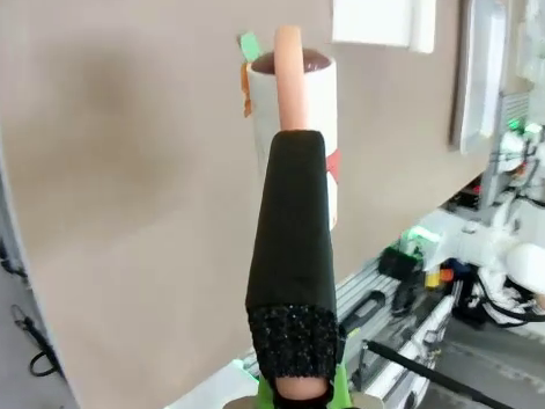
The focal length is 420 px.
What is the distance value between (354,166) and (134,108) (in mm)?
322

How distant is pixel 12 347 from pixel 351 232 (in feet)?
3.57

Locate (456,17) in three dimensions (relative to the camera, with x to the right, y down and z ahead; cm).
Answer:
(34.3, -35.5, 68.6)

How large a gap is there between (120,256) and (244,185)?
136 mm

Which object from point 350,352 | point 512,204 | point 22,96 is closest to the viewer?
point 22,96

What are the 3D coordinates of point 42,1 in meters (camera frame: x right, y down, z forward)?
(-0.140, -0.127, 0.210)

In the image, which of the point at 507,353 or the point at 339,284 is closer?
the point at 339,284

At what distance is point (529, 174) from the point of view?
1.99 meters

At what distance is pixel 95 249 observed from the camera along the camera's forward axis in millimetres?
290

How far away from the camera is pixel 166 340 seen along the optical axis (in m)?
0.36

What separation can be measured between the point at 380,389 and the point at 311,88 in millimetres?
1127

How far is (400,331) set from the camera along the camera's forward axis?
1.20m

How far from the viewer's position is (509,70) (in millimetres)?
1801

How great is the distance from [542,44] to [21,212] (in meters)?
2.64

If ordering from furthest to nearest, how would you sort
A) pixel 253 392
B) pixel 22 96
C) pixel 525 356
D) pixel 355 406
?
pixel 525 356
pixel 253 392
pixel 22 96
pixel 355 406

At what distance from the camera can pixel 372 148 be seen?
560mm

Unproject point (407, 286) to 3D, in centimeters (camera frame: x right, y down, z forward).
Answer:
(35.4, 21.1, 104.2)

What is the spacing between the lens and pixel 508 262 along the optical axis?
95.0cm

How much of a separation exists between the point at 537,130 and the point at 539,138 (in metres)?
0.07

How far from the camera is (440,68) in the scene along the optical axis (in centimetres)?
67.7

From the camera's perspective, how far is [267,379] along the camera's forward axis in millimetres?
95

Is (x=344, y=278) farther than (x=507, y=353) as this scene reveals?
No

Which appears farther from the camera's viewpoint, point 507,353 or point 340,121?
point 507,353
